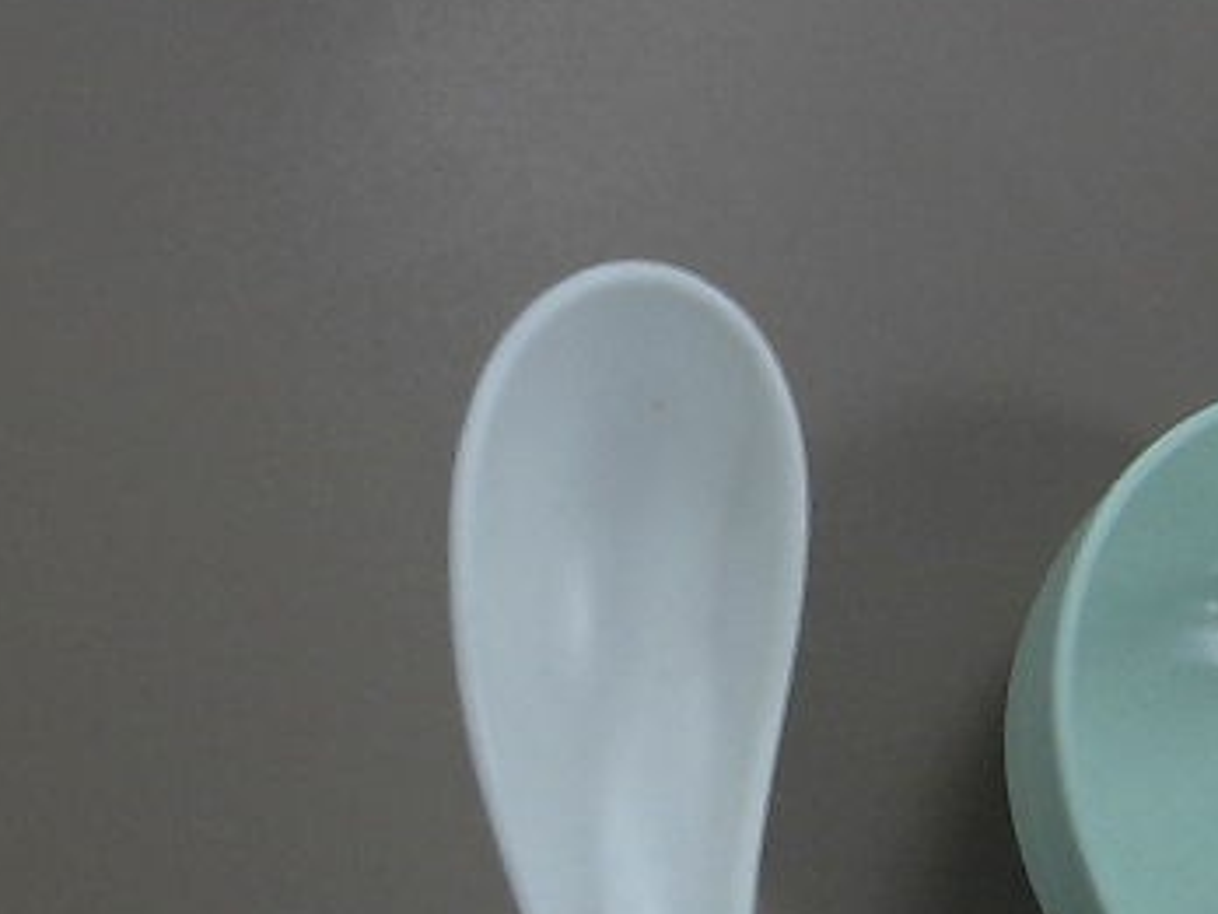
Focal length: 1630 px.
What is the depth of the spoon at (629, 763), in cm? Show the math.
Real span ~ 3.1 cm
Endpoints: (477, 763), (771, 763)
Apparent span = 771 - 477 = 294 px
Depth = focal length * real span / apparent span = 1630 * 3.1 / 294 = 17.2 cm
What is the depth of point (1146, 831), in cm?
30.7
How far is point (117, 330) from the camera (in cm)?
29.9
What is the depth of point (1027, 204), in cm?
36.1
